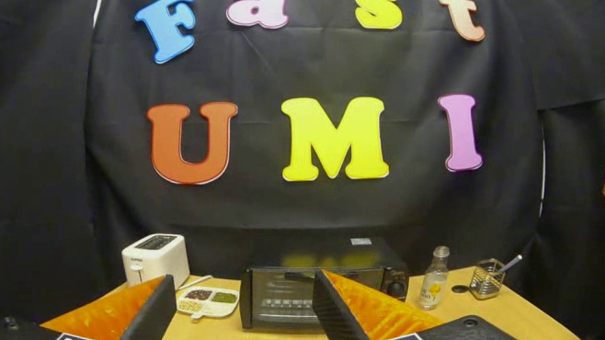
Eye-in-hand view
Q1. Give the pixel coordinates of a divided dish. It may not be in the frame, in which case answer "n/a".
A1. 207,301

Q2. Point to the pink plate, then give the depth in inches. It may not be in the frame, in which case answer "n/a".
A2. n/a

Q3. Work out how far the small bottle is from the camera's viewpoint. Tell me briefly. It may not be in the frame, in which case answer "n/a".
A3. About 23.6 in from the camera.

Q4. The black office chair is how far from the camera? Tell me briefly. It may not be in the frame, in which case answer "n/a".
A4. n/a

Q5. please estimate depth for the electric oven
Tell me briefly. It may not be in the frame, in which case answer "n/a".
A5. The electric oven sits about 21.5 in away.

Q6. At which pixel can you see the white toaster, and how far away, in inches? It may not be in the frame, in which case answer "n/a".
A6. 155,258, 24.2 in

